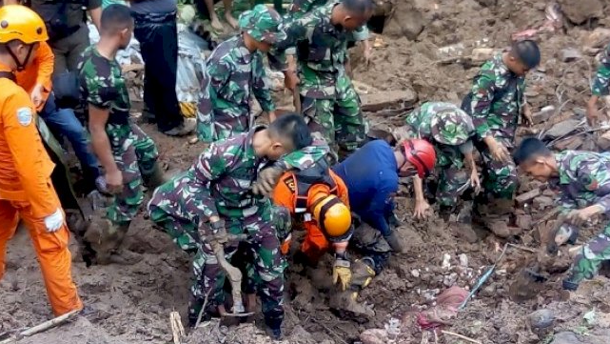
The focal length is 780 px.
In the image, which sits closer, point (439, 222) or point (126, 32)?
point (126, 32)

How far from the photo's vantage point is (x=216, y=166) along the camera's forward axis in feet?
14.9

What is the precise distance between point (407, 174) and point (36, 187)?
2.69 meters

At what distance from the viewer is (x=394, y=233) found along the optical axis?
5.96 m

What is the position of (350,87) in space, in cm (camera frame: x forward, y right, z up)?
(664, 39, 72)

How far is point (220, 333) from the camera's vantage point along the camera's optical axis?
414 centimetres

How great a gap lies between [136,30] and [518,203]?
3710 mm

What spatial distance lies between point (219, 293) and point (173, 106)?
277 cm

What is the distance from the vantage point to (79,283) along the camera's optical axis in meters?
5.24

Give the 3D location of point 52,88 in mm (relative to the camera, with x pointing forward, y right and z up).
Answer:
(5464, -1749, 581)

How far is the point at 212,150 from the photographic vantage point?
14.9 feet

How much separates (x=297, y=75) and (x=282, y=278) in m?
2.23

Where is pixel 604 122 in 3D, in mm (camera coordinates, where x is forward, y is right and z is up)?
(7358, 2867, 474)

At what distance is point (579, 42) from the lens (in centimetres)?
875

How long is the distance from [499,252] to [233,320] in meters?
2.32

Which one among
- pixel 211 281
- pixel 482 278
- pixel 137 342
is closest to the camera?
pixel 137 342

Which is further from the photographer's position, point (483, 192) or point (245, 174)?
point (483, 192)

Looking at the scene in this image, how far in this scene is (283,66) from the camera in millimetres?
6327

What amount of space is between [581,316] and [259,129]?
7.30ft

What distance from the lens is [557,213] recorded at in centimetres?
593

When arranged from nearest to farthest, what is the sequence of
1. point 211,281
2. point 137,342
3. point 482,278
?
point 137,342, point 211,281, point 482,278

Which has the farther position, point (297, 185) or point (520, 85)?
point (520, 85)

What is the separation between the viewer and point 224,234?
4635 millimetres
